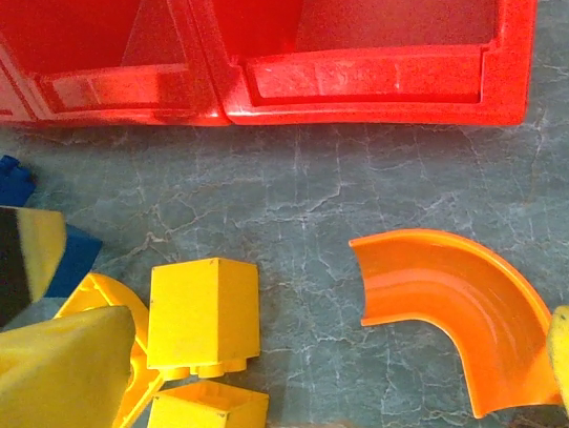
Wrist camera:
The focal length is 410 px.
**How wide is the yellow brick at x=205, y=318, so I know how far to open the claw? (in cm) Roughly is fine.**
4 cm.

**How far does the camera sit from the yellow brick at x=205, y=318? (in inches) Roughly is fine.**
6 in.

